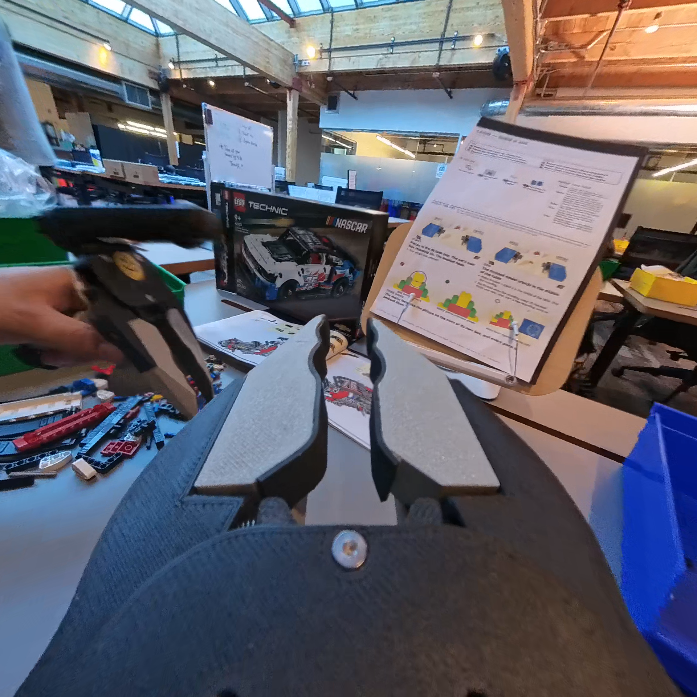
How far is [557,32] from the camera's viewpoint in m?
4.087

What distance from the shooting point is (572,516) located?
59 millimetres

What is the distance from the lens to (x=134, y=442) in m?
0.336

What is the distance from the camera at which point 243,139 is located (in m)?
3.008

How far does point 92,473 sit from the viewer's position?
11.67 inches

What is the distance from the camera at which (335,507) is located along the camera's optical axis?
308 millimetres

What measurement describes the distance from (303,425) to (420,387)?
0.038m

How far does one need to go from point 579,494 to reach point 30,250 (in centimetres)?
100.5

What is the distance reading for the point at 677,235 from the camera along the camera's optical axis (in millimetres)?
2422

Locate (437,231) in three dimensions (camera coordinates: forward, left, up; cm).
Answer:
(51.9, -15.9, 20.7)

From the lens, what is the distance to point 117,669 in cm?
3.8

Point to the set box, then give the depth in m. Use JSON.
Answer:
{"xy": [301, 249], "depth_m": 0.642}

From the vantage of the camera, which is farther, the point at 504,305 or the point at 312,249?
the point at 312,249

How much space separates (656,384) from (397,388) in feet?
10.087

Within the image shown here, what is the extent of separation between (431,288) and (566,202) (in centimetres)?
25.4

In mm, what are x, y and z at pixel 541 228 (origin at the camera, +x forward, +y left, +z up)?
(474, -313, 194)

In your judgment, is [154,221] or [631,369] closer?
[154,221]

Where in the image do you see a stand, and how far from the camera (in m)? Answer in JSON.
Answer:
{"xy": [509, 245], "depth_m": 0.482}

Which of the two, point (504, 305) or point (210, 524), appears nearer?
point (210, 524)

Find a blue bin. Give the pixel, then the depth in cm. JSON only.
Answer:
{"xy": [660, 509], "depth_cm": 25.5}
